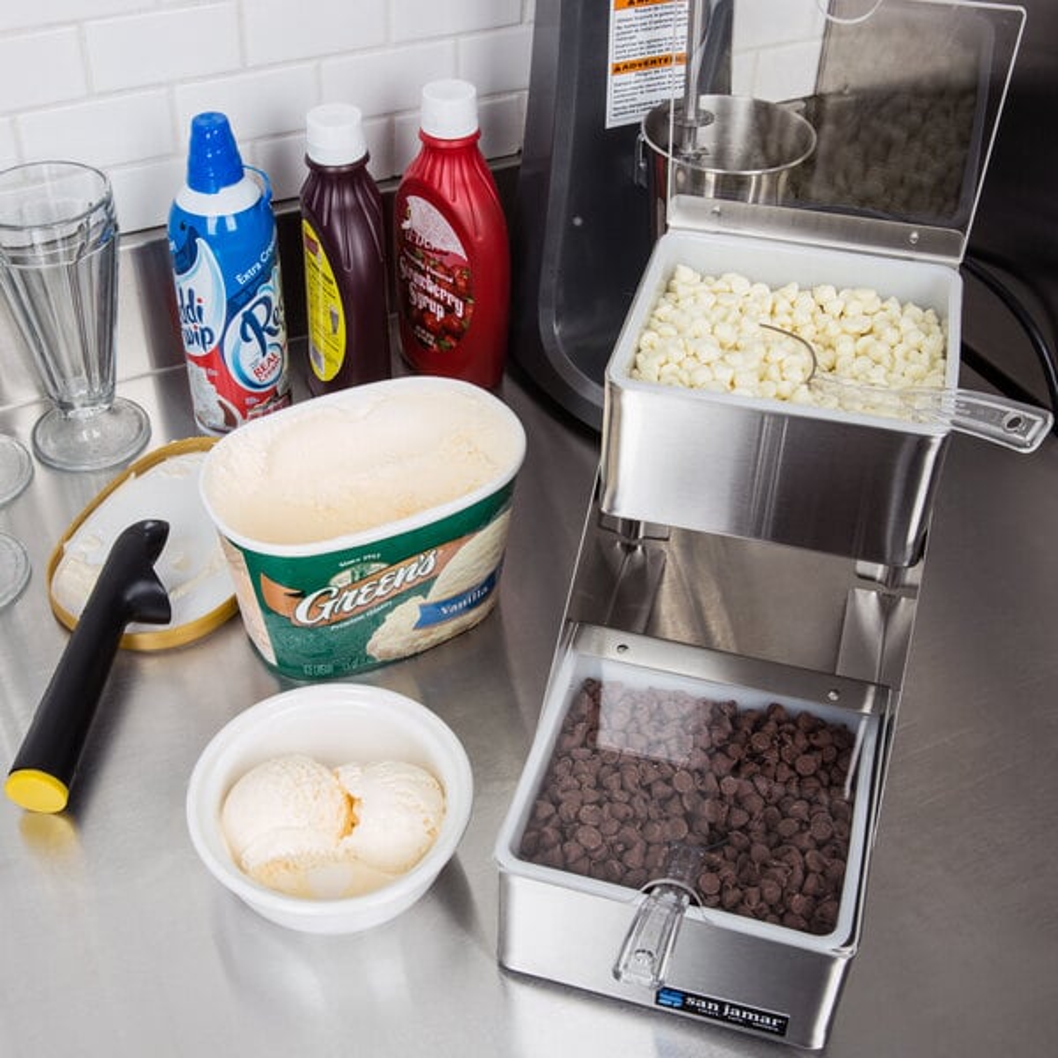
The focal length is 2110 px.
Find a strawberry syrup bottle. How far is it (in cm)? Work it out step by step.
Location: (450, 247)
Opposite edges: (443, 81), (457, 378)
Size in the image = √((457 − 443)² + (378 − 81)²) = 297 px
True size ≈ 20.3 cm
Depth = focal length × true size / size in the image = 2110 × 20.3 / 297 = 144.2 cm
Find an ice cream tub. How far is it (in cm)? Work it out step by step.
Location: (367, 522)
Opposite edges: (240, 610), (515, 417)
Size in the image = √((515 − 240)² + (610 − 417)²) = 336 px
True size ≈ 20.8 cm
Depth = focal length × true size / size in the image = 2110 × 20.8 / 336 = 130.6 cm
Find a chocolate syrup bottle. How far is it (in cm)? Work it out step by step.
Location: (341, 256)
Opposite edges: (334, 104), (348, 383)
Size in the image = √((348 − 334)² + (383 − 104)²) = 279 px
True size ≈ 18.8 cm
Depth = focal length × true size / size in the image = 2110 × 18.8 / 279 = 142.2 cm
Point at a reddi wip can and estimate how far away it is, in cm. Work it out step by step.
Location: (226, 283)
Opposite edges: (212, 113), (240, 424)
Size in the image = √((240 − 212)² + (424 − 113)²) = 312 px
True size ≈ 20.6 cm
Depth = focal length × true size / size in the image = 2110 × 20.6 / 312 = 139.3 cm
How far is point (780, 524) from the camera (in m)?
1.123
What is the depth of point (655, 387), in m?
1.101
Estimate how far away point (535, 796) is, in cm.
117.2
